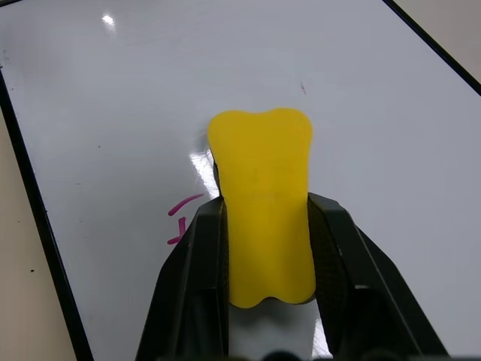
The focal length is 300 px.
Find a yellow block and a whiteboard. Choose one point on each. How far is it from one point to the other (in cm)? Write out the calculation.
Yellow block: at (259, 150), depth ~ 10.0 cm
Whiteboard: at (92, 137), depth ~ 12.5 cm
Difference in the image plane ~ 6.9 cm
Depth difference = 12.5 - 10.0 = 2.5 cm
Total distance = sqrt(difference in the image plane**2 + depth difference**2) = sqrt(6.9**2 + 2.5**2) = 7.3 cm
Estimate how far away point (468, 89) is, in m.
0.142
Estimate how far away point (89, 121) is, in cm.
12.8
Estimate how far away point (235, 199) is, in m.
0.096
